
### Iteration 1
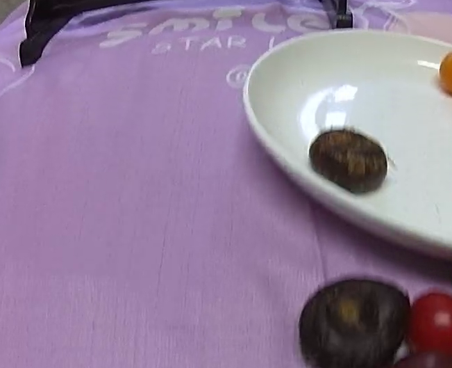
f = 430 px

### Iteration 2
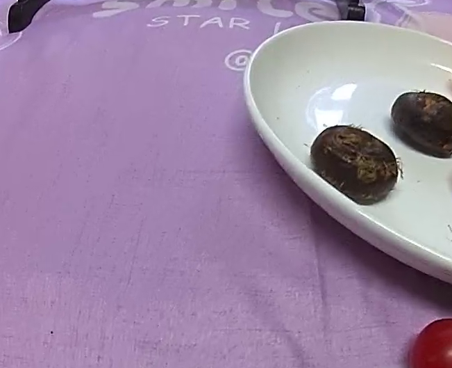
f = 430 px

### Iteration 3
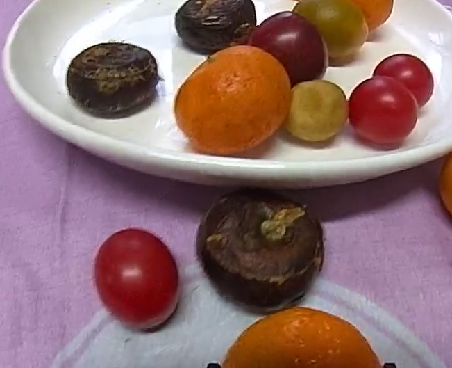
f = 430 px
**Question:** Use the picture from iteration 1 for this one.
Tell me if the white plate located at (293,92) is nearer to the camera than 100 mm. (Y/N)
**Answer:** N

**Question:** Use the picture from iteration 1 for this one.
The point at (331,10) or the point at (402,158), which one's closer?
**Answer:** the point at (402,158)

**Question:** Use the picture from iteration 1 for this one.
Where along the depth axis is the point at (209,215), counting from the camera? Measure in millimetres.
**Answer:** around 229 mm

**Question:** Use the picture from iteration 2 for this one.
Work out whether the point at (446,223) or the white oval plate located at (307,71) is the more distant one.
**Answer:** the white oval plate located at (307,71)

